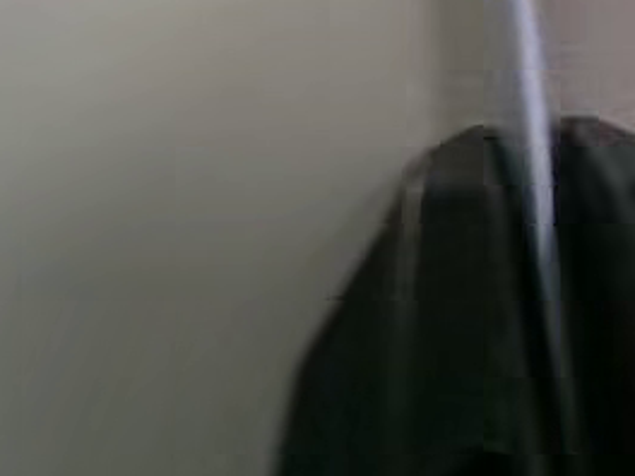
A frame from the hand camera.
Seen from the camera, pixel (552, 147) lies at a depth of 8.5cm.
Between pixel (559, 256) and pixel (337, 311), the distance is 2.1cm.
Of pixel (438, 191) and pixel (285, 106), the one sitting further away is pixel (285, 106).
The z-distance from the camera to pixel (616, 272) is 6.7cm.
